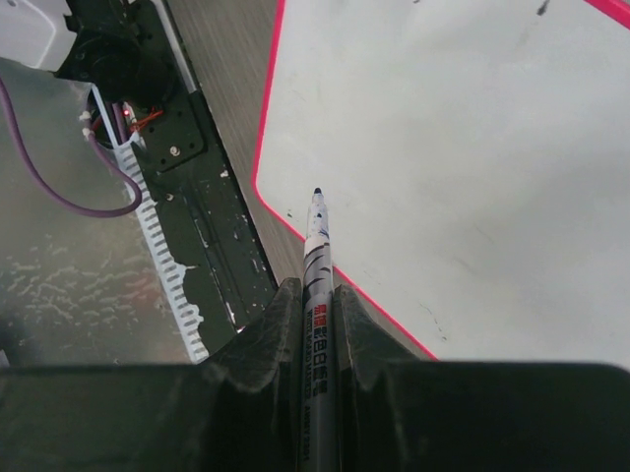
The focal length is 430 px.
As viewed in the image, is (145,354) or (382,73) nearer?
(382,73)

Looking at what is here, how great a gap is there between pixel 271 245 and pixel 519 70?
1.037 ft

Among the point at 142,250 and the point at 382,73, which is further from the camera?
the point at 142,250

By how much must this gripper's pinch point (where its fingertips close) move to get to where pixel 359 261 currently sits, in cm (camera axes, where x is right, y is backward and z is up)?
(3.9, -23.1, -0.3)

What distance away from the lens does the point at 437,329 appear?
0.362m

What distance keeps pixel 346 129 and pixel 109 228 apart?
0.358 meters

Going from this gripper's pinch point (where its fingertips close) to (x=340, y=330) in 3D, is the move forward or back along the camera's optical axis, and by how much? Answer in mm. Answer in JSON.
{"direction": "back", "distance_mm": 49}

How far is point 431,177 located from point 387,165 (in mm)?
34

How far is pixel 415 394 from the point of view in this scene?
3.4 cm

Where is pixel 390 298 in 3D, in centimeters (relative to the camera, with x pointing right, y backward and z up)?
(6.8, -38.2, -5.6)

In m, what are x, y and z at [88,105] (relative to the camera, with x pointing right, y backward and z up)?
(-0.278, -0.530, 0.160)

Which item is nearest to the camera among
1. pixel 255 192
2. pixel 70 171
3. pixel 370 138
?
pixel 370 138

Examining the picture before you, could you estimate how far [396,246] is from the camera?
1.099 feet

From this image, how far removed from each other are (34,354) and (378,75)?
0.555m

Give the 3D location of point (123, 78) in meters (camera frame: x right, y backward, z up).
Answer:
(-0.182, -0.410, 0.150)

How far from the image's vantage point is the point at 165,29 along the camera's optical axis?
49.9 cm

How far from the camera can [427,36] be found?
0.219 m

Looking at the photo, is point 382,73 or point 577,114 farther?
point 382,73

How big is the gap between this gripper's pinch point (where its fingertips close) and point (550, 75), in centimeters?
14.6

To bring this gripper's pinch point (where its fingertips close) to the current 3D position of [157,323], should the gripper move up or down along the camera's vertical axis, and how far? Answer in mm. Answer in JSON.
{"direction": "down", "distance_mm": 82}

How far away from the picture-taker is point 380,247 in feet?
1.142

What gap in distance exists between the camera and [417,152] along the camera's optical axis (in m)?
0.267

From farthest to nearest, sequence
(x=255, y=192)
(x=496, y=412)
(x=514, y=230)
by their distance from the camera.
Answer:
(x=255, y=192) > (x=514, y=230) > (x=496, y=412)

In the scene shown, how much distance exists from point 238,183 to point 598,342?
362 mm

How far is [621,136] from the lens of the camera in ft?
0.601

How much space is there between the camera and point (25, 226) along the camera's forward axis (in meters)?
0.561

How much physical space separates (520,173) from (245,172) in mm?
312
